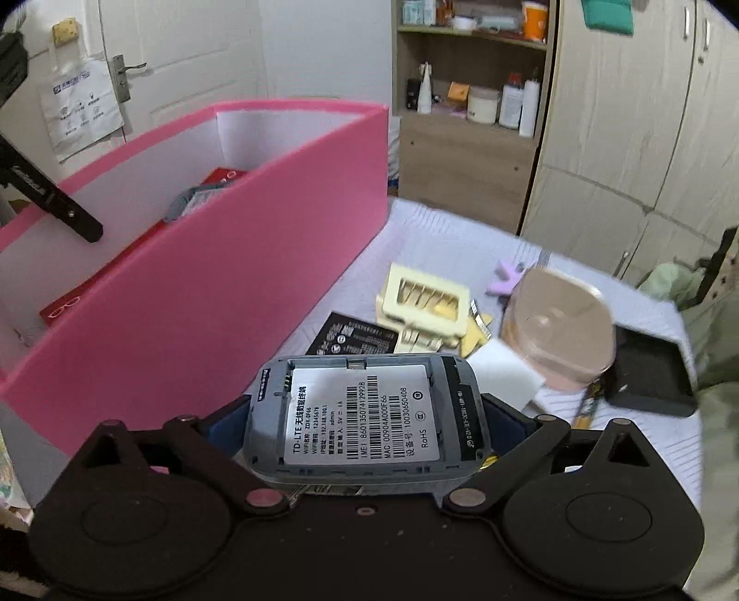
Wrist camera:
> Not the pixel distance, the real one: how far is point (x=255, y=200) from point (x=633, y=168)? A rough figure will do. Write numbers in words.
One hundred three centimetres.
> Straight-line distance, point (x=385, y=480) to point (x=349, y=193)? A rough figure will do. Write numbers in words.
Seventeen centimetres.
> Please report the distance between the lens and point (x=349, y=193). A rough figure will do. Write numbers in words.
Twenty-one centimetres.
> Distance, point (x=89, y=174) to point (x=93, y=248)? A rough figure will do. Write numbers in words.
Six centimetres.
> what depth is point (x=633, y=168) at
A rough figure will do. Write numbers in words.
Sixty-seven centimetres.
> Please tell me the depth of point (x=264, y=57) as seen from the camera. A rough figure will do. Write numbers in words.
One hundred thirty-one centimetres.
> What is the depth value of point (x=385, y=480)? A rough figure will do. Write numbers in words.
Ten centimetres.
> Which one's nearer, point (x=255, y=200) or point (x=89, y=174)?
Point (x=255, y=200).
